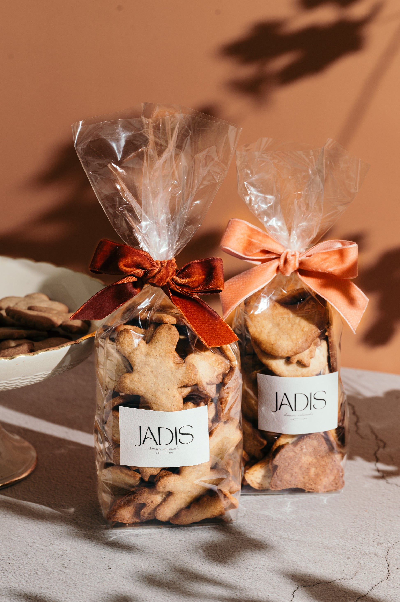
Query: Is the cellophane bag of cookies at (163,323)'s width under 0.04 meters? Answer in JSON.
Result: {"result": false}
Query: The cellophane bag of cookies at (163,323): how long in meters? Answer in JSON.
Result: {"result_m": 0.278}
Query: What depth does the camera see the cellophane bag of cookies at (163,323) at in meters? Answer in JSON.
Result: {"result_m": 0.497}
